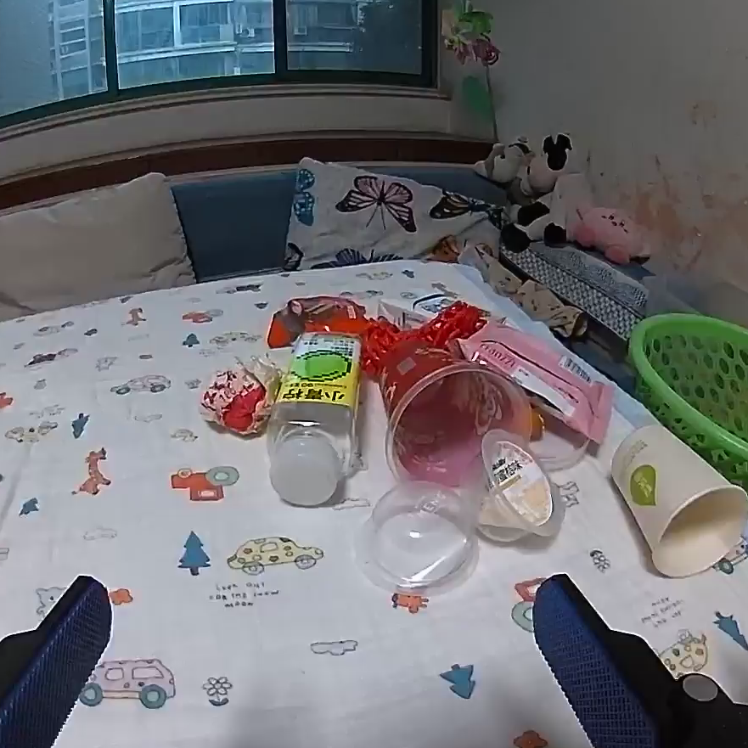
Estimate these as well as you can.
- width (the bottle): 5.6 centimeters
